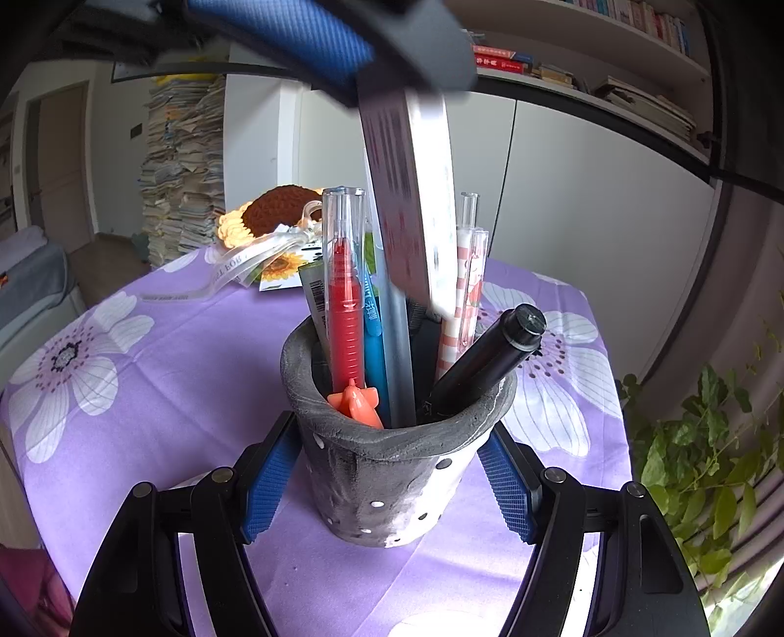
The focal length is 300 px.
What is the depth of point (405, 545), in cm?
12.1
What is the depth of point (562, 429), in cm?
18.7
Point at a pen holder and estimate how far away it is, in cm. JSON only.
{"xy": [382, 487], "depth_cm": 7.6}
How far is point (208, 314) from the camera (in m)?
0.26
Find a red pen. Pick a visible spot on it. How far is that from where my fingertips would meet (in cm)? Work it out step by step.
Where the fingertips would meet: pixel (391, 418), depth ~ 12.9 cm
Red pen: pixel (344, 204), depth ~ 7.5 cm
Ahead = object depth - fingertip depth = 7.5 - 12.9 = -5.4 cm
Right of the fingertips ~ -1.3 cm
Down from the fingertips ~ -7.2 cm
Straight-line distance = sqrt(ahead**2 + right**2 + down**2) = sqrt((-5.4)**2 + (-1.3)**2 + (-7.2)**2) = 9.1 cm
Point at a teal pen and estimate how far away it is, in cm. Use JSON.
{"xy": [374, 339], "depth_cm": 10.0}
